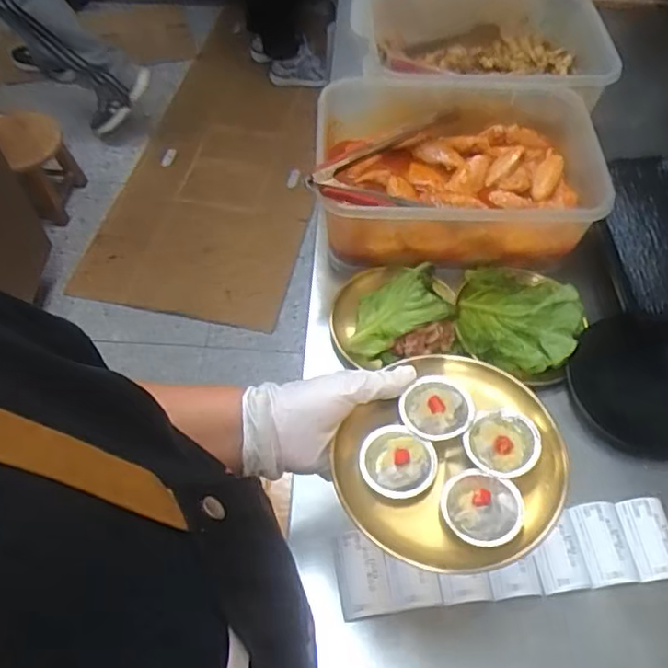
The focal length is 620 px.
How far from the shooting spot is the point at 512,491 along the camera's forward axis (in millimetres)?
433

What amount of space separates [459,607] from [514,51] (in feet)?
2.75

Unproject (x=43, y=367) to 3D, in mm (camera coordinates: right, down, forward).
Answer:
(-129, 15, 276)

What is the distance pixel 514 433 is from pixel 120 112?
1.96 meters

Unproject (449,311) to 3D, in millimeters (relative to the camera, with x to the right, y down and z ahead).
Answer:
(137, -27, 739)

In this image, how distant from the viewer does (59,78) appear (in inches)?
84.70

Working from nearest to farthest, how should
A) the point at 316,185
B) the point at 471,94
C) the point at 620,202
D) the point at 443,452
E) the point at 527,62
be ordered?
the point at 443,452, the point at 316,185, the point at 620,202, the point at 471,94, the point at 527,62

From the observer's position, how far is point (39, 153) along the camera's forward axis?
1695mm

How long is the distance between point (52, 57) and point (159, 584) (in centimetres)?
231.3

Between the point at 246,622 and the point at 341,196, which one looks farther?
the point at 341,196

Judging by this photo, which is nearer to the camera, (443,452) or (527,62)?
(443,452)

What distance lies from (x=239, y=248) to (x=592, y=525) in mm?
1427

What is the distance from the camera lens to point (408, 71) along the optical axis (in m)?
0.90

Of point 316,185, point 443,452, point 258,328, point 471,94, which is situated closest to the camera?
point 443,452

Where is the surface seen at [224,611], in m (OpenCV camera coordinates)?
(-0.047, 0.120, 0.270)

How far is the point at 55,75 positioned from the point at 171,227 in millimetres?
775

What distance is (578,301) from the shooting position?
28.88 inches

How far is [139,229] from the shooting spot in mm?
1946

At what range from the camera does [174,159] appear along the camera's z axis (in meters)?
2.07

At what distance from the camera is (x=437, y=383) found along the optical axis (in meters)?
0.48

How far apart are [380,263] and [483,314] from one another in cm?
14.6

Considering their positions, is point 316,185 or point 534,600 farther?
point 316,185

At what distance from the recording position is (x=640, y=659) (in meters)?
0.58
